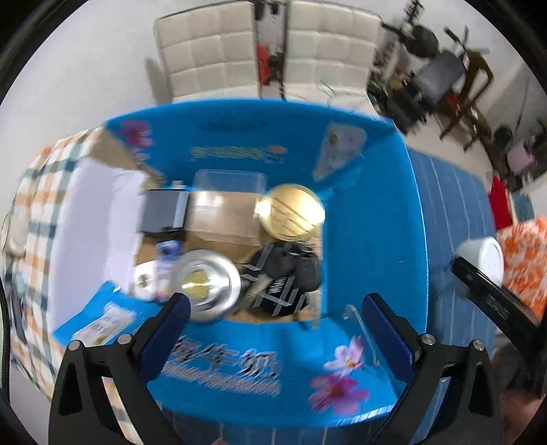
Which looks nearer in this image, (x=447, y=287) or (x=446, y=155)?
(x=447, y=287)

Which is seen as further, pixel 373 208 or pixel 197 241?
pixel 197 241

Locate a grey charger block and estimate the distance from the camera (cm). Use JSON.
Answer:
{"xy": [164, 212], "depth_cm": 21.0}

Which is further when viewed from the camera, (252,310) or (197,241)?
(197,241)

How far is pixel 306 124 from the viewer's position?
0.18m

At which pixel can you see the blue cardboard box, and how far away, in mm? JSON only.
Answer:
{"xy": [373, 219], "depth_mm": 179}

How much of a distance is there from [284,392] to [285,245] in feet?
0.44

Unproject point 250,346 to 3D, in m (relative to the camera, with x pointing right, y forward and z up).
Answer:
(-0.023, 0.175, -0.107)

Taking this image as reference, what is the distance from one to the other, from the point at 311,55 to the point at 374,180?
2.625ft

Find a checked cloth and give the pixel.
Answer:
(38, 205)

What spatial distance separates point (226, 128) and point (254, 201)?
0.08 metres

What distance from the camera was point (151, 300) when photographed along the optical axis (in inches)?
7.74

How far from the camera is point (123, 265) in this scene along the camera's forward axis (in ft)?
0.69

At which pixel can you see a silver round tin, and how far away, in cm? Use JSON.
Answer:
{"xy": [207, 284], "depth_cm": 17.2}

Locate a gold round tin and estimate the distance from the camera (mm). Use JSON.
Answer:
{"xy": [291, 212], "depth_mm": 213}

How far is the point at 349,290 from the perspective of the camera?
19.0 cm

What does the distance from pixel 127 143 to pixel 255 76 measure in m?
0.76

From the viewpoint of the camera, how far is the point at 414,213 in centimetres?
14.0

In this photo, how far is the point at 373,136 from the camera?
17.3cm

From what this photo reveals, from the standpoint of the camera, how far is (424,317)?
114 millimetres

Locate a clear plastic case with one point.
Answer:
(226, 202)

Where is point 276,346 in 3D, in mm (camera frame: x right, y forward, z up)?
(1, 176, -107)

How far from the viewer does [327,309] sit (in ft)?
0.69
